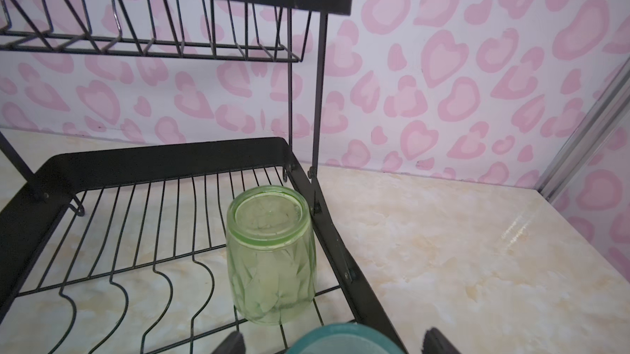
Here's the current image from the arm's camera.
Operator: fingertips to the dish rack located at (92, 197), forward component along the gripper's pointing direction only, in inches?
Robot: 9.1
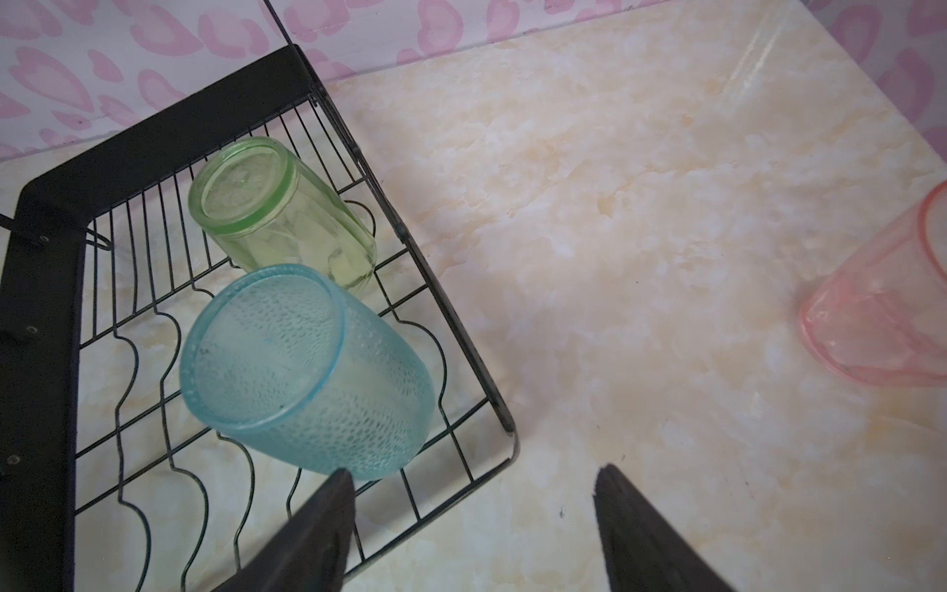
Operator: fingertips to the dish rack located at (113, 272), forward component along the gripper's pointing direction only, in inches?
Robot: 9.2
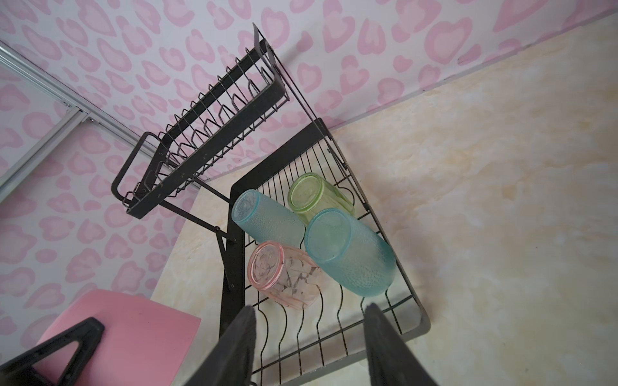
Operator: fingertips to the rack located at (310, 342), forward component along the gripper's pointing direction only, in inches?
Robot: 4.8
